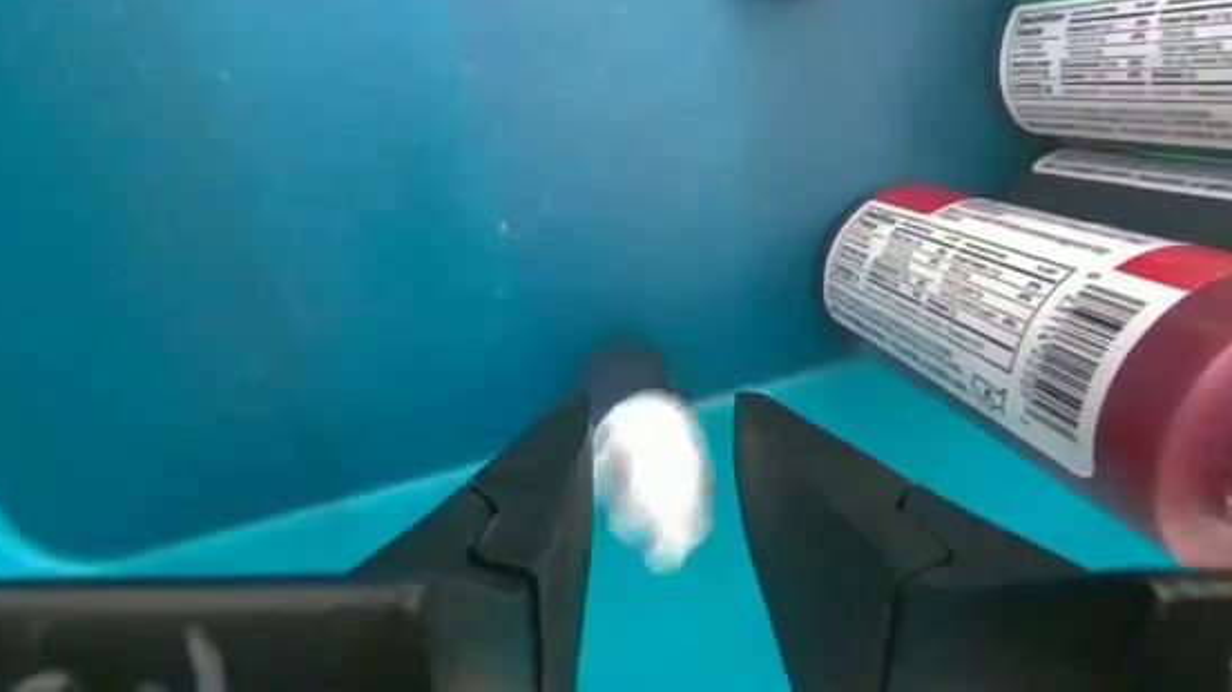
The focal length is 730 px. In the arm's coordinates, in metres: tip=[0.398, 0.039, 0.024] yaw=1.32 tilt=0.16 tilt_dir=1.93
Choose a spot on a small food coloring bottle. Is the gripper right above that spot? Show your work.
Small food coloring bottle: pixel (655, 478)
Spot straight below the gripper: (664, 416)
Gap right in the picture ~ -0.003 m
Gap up in the picture ~ -0.006 m
Picture right, in the arm's axes = (cos(yaw), sin(yaw)) = (cos(1.32), sin(1.32)) = (0.248, 0.969)
Picture up, in the arm's axes = (-sin(yaw), cos(yaw)) = (-0.969, 0.248)
Move = gap right * picture right + gap up * picture up = -0.003 * (0.248, 0.969) + (-0.006) * (-0.969, 0.248) = (0.005, -0.004) m
New position = tip + move = (0.398, 0.039) + (0.005, -0.004) = (0.403, 0.035) m
Distance to move = sqrt(0.005**2 + (-0.004)**2) = 0.006 m
Lined up (within 0.02 m)? 0.006 < 0.02, so yes
